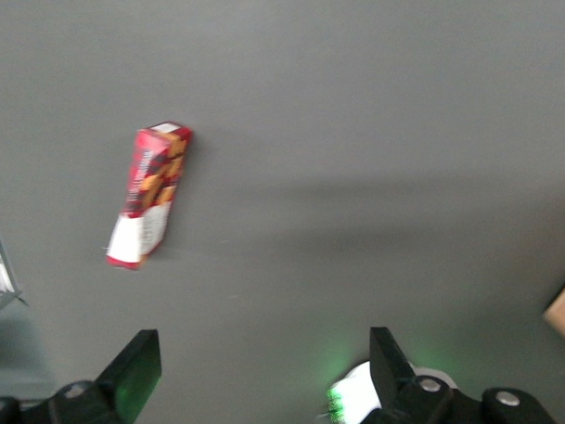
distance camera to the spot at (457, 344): 27.3 in
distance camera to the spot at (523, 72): 20.5 in
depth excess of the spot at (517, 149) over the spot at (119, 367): 17.5 in
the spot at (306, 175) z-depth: 23.0 in
